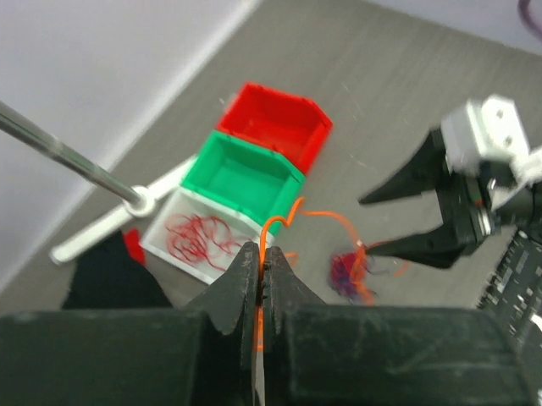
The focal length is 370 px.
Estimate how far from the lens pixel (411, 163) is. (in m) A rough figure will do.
0.34

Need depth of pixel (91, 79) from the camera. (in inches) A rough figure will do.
26

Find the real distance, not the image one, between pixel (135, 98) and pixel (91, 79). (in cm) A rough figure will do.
11

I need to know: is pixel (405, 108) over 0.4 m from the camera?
yes

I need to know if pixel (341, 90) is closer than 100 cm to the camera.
yes

